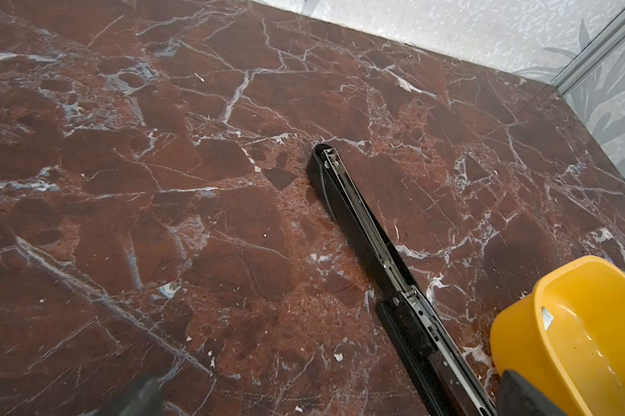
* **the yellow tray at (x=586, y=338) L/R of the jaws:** right
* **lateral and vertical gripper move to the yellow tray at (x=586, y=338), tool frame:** 0.264 metres to the right / 0.189 metres down
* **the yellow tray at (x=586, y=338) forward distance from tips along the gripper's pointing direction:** 0.185 metres
